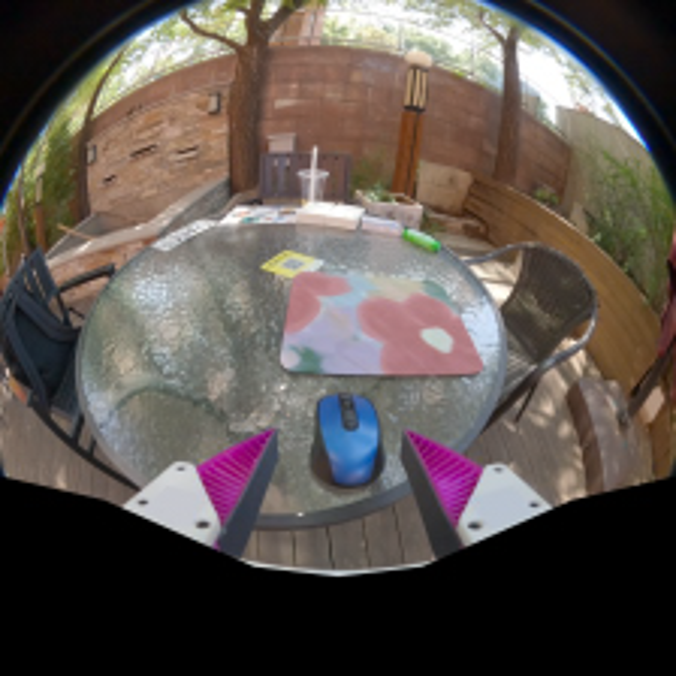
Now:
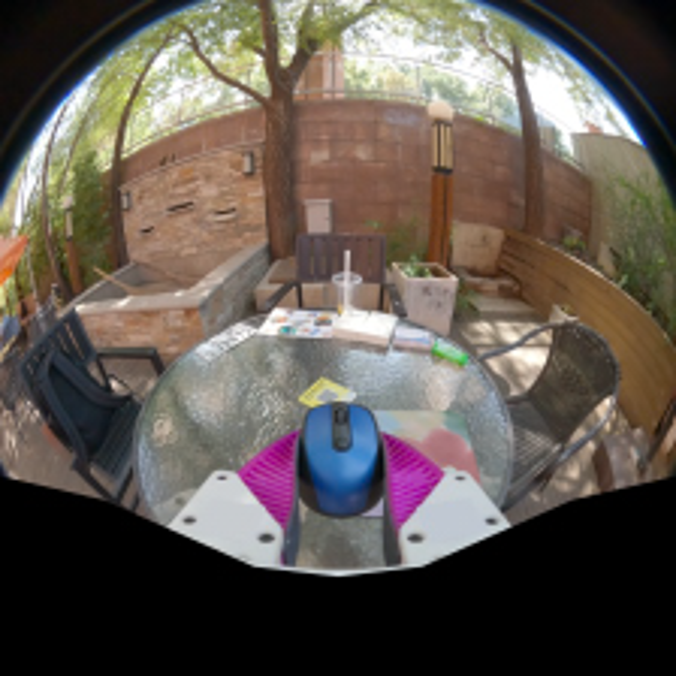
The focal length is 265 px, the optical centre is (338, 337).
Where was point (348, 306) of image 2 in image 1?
[313, 200]
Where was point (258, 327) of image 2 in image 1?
[218, 220]
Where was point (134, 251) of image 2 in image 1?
[95, 202]
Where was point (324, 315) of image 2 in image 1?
[288, 208]
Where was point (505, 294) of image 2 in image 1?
[470, 233]
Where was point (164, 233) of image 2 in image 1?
[126, 179]
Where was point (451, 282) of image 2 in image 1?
[416, 209]
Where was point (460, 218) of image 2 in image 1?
[427, 159]
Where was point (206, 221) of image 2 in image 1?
[168, 161]
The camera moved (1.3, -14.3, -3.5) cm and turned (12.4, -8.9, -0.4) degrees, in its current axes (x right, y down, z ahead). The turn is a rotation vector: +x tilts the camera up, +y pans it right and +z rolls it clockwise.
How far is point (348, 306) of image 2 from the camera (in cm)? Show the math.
Match in image 1: (313, 200)
Lens distortion: too large to triangulate
Depth ~ 78.0 cm
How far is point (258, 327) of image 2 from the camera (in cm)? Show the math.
Match in image 1: (218, 220)
Lens distortion: too large to triangulate
Depth ~ 73.5 cm
